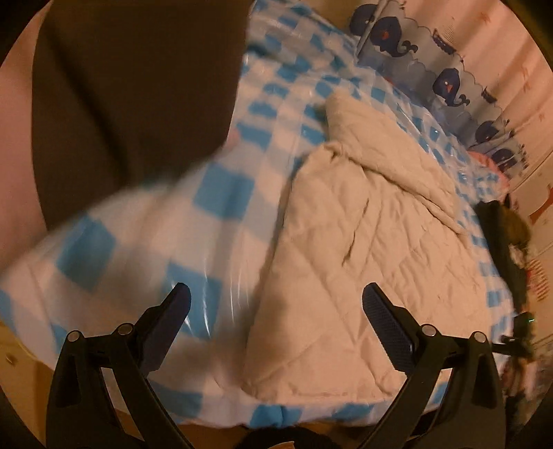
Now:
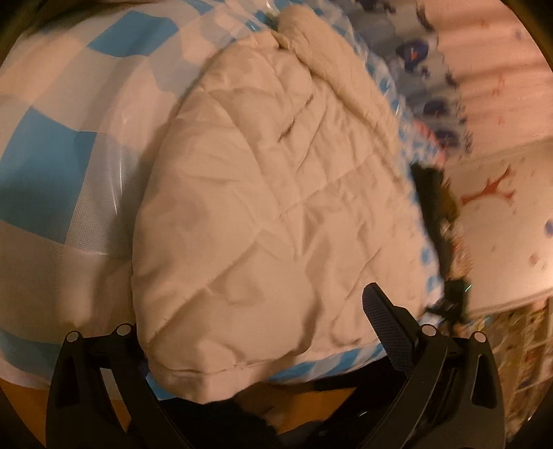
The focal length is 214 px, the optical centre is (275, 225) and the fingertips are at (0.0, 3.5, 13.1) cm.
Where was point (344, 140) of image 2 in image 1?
[399, 229]
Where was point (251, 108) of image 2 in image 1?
[320, 246]
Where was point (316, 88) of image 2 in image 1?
[371, 188]
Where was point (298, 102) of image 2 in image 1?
[356, 215]
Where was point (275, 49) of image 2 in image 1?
[330, 160]
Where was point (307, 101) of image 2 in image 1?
[364, 209]
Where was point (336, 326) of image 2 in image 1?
[384, 381]
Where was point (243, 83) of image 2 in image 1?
[313, 222]
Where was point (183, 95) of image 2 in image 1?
[273, 238]
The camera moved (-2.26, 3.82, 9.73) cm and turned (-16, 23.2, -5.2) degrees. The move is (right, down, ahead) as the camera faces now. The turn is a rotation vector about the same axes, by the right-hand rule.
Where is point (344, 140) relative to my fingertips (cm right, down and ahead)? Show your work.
In image 1: (399, 229)
Lens distortion: too large to triangulate
Depth by eye: about 24.8 cm
Right of the camera: about 8.9 cm
Down from the camera: about -10.9 cm
Offset = (right, down, depth) - fingertips = (8.9, -10.9, 24.8) - (0.0, 3.5, 13.1) = (8.9, -14.4, 11.7) cm
Between the fingers? no
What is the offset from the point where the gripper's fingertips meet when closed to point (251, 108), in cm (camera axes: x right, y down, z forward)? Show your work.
In image 1: (320, 246)
Lens distortion: too large to triangulate
Depth by eye: about 13.2 cm
Right of the camera: about -1.7 cm
Down from the camera: about -8.2 cm
Offset = (right, down, depth) - fingertips = (-1.7, -8.2, 13.2) - (0.0, 3.5, 13.1) = (-1.7, -11.7, 0.1) cm
Between the fingers? no
